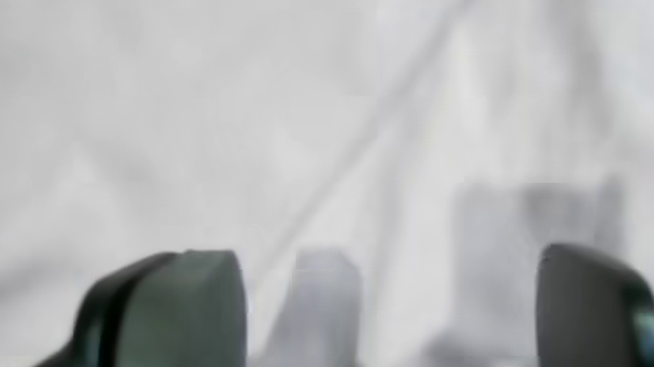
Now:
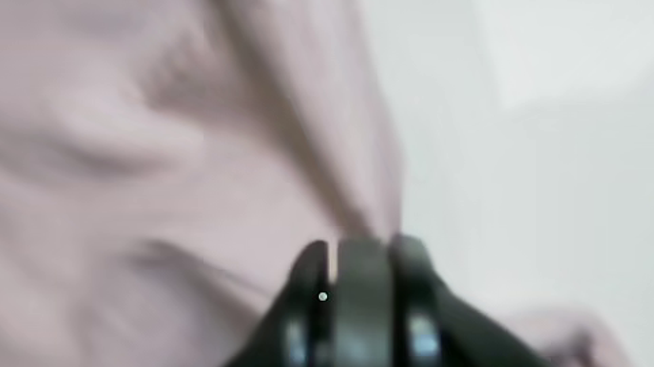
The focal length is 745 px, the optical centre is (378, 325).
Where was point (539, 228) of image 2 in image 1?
out of view
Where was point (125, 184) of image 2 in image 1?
out of view
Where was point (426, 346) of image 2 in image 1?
on the gripper
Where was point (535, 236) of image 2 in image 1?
out of view
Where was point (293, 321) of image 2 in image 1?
on the gripper
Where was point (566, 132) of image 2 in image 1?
out of view
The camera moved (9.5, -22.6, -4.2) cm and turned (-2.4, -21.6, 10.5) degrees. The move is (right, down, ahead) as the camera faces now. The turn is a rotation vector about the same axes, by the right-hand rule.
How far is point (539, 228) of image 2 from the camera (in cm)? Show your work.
Same point in image 1: out of view, so can't triangulate
Depth ~ 15.9 cm
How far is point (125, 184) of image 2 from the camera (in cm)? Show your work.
Same point in image 1: out of view, so can't triangulate
Depth ~ 17.7 cm
